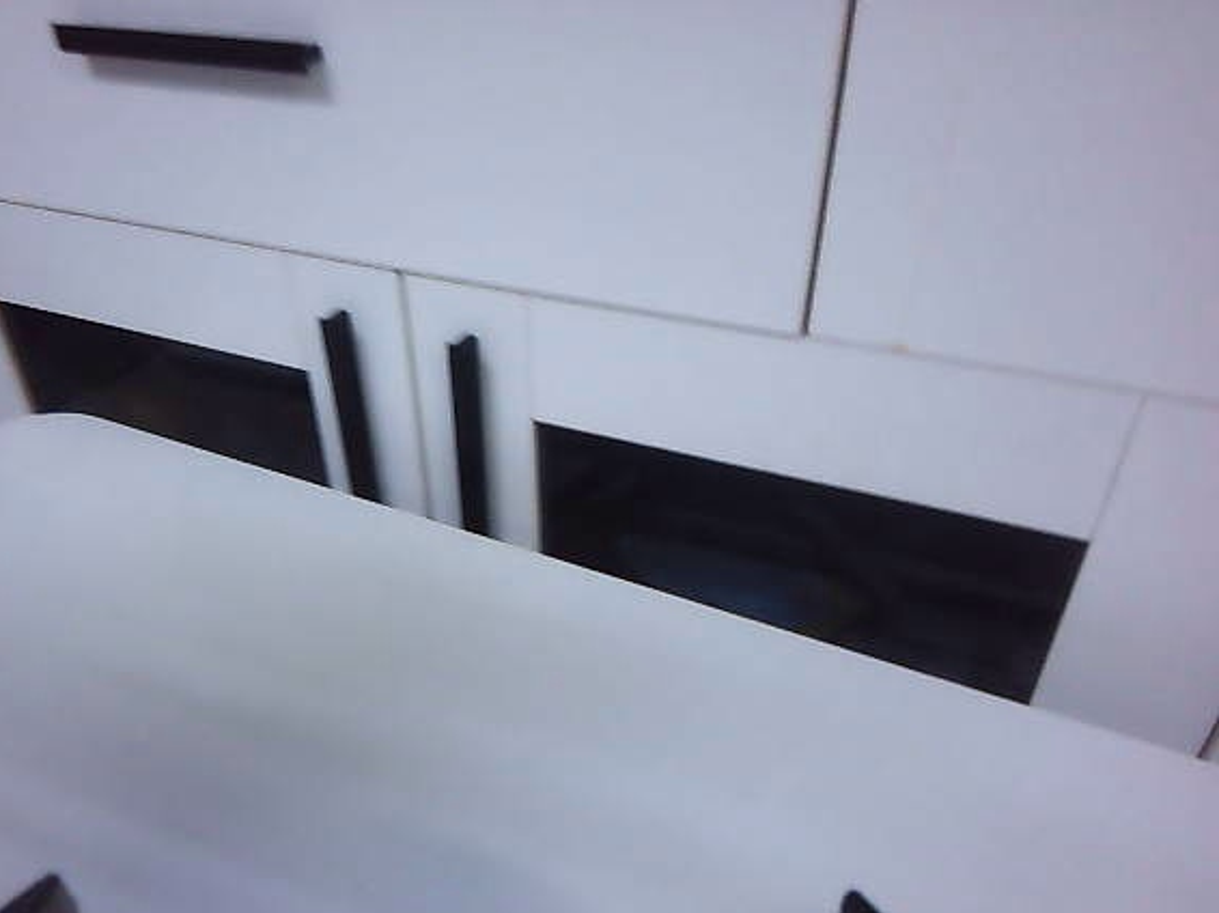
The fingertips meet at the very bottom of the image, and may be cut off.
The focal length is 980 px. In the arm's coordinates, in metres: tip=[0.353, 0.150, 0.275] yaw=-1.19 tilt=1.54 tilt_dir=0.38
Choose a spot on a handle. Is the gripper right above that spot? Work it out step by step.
Handle: at (274, 54)
Spot straight below the gripper: below the picture
Offset right in the picture ≈ -0.116 m
Offset up in the picture ≈ 0.408 m
Picture right, in the arm's axes = (cos(yaw), sin(yaw)) = (cos(-1.19), sin(-1.19)) = (0.372, -0.928)
Picture up, in the arm's axes = (-sin(yaw), cos(yaw)) = (0.928, 0.372)
Move = offset right × picture right + offset up × picture up = -0.116 × (0.372, -0.928) + 0.408 × (0.928, 0.372) = (0.335, 0.259) m
New position = tip + move = (0.353, 0.150) + (0.335, 0.259) = (0.688, 0.409) m
Distance to move = √(0.335² + 0.259²) = 0.423 m
Lined up (within 0.02 m)? 0.423 ≥ 0.02, so no
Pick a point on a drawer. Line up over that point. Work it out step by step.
Drawer: at (619, 151)
Spot straight below the gripper: below the picture
Offset right in the picture ≈ 0.032 m
Offset up in the picture ≈ 0.359 m
Picture right, in the arm's axes = (cos(yaw), sin(yaw)) = (cos(-1.19), sin(-1.19)) = (0.372, -0.928)
Picture up, in the arm's axes = (-sin(yaw), cos(yaw)) = (0.928, 0.372)
Move = offset right × picture right + offset up × picture up = 0.032 × (0.372, -0.928) + 0.359 × (0.928, 0.372) = (0.345, 0.104) m
New position = tip + move = (0.353, 0.150) + (0.345, 0.104) = (0.698, 0.254) m
Distance to move = √(0.345² + 0.104²) = 0.360 m
Lined up to begin with (within 0.02 m)? 0.360 ≥ 0.02, so no
